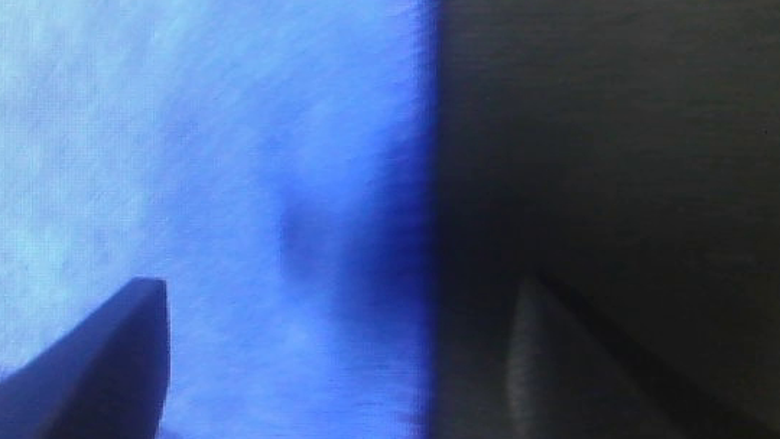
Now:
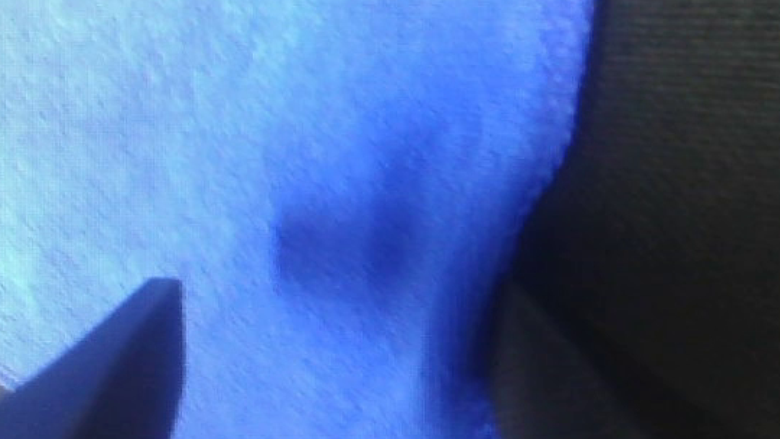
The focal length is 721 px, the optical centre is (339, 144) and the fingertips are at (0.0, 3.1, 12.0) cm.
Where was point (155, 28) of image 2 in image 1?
[59, 18]
